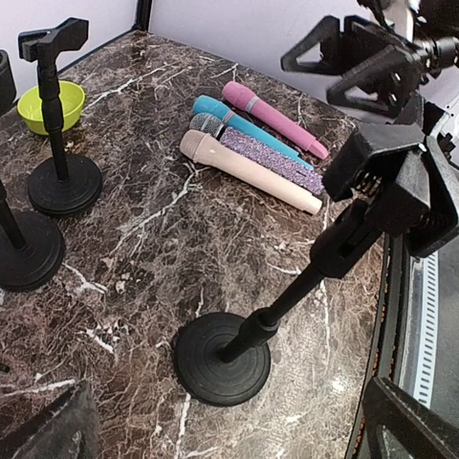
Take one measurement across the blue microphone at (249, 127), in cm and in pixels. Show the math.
Actual size ≈ 19.5 cm
Opposite edges: (195, 101), (296, 151)
Size in the image = √((296 − 195)² + (151 − 101)²) = 113 px
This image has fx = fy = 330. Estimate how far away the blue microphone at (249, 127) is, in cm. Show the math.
Distance = focal length × actual size ÷ size in the image = 330 × 19.5 ÷ 113 = 56.9 cm
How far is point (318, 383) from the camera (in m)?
0.36
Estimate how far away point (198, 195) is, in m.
0.47
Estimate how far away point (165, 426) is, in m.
0.29
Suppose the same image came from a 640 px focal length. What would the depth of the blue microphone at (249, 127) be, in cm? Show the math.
Distance = focal length × actual size ÷ size in the image = 640 × 19.5 ÷ 113 = 110.4 cm
